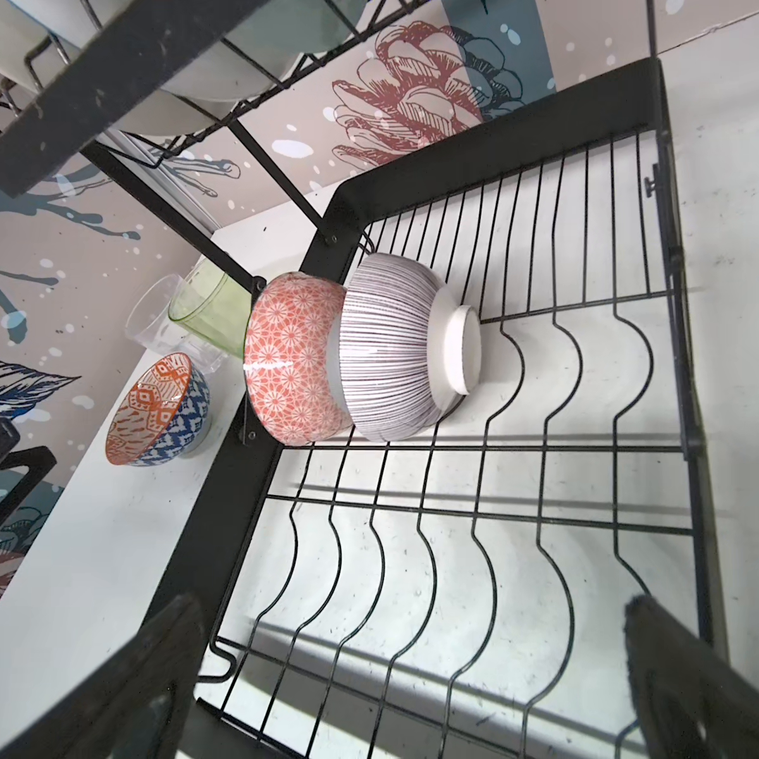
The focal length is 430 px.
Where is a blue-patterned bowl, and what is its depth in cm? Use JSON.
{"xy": [152, 407], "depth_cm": 47.6}
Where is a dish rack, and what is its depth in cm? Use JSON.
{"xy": [413, 580], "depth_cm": 25.1}
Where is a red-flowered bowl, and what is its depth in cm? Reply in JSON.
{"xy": [295, 314], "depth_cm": 26.1}
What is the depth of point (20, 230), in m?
0.59
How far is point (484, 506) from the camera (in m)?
0.24
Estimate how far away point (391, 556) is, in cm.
26.7
